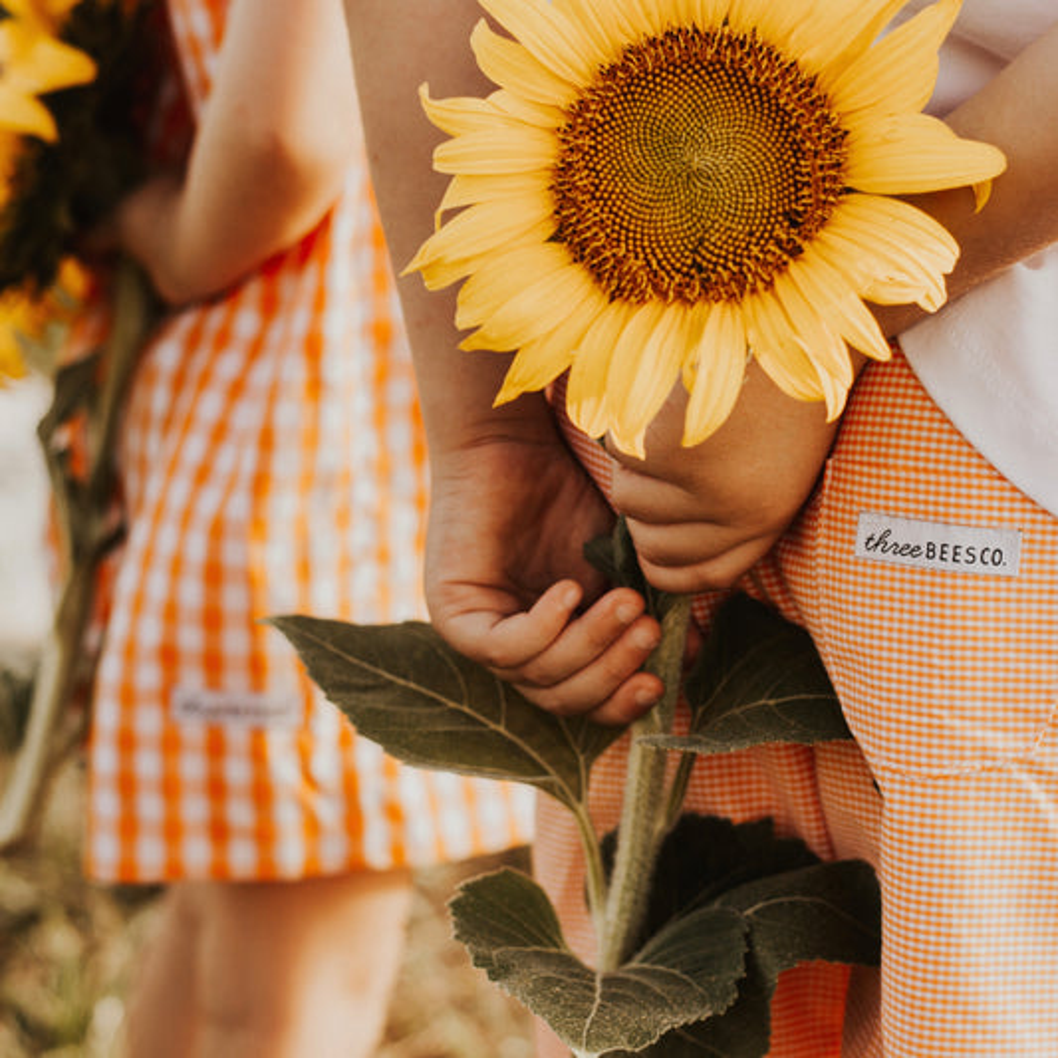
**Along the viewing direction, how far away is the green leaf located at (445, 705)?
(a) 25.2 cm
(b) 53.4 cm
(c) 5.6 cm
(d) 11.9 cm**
(b)

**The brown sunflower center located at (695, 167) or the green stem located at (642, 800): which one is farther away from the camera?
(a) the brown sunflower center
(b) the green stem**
(b)

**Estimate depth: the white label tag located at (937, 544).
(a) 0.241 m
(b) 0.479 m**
(b)

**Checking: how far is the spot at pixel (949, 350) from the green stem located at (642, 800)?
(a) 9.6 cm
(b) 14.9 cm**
(b)

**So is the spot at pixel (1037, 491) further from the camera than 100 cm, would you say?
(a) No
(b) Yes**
(a)

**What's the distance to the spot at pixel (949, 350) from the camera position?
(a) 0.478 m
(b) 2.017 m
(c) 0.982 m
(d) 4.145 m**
(a)

